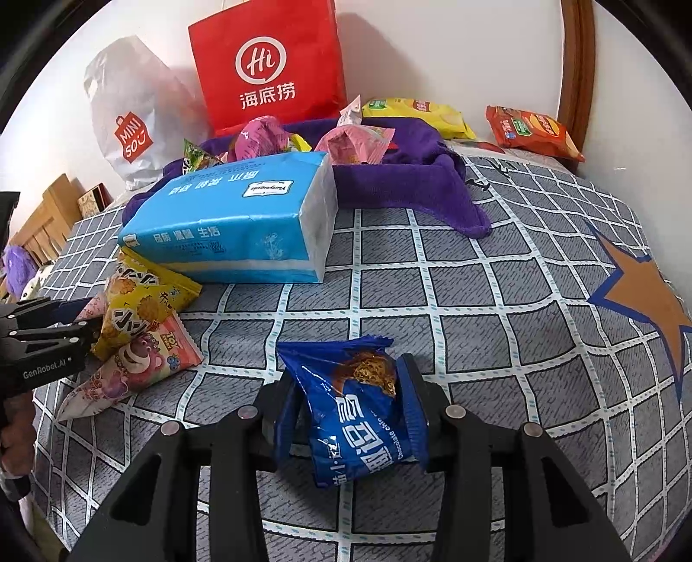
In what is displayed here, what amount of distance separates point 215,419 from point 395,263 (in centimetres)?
13.9

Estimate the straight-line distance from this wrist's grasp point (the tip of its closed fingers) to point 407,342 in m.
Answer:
0.029

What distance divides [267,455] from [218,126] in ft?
1.603

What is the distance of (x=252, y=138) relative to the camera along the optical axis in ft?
0.773

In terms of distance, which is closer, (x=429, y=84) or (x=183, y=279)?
(x=183, y=279)

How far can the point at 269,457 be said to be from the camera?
6.2 centimetres

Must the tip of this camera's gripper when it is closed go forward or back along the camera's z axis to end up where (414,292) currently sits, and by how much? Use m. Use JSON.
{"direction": "forward", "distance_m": 0.021}

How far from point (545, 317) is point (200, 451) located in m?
0.177

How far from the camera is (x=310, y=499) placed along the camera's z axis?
0.084m

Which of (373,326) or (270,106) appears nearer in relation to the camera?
(373,326)

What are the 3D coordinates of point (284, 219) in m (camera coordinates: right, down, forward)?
(-0.032, -0.036, 0.122)

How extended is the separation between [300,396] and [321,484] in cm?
3.7

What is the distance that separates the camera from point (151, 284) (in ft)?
0.439

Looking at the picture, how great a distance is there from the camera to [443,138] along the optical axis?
34.4cm

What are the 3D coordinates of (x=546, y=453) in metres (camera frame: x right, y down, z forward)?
(0.055, 0.045, 0.050)

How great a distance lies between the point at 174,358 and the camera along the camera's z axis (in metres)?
0.125

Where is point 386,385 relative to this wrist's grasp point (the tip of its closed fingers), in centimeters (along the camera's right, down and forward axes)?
(1.3, -0.1, -3.0)

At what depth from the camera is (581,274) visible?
0.145 meters

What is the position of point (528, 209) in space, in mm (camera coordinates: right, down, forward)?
(166, -79, 200)

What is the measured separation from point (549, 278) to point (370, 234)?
13.2 centimetres

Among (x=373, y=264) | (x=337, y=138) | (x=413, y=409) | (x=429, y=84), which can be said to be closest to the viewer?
(x=413, y=409)

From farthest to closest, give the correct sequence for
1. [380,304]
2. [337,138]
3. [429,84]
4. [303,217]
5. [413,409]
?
1. [429,84]
2. [337,138]
3. [380,304]
4. [303,217]
5. [413,409]

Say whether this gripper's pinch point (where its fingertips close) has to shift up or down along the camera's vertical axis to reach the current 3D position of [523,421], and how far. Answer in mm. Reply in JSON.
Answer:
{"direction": "down", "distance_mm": 21}

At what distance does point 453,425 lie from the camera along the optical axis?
68mm

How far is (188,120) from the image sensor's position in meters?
0.330

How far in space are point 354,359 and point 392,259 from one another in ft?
0.285

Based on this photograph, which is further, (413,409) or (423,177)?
(423,177)
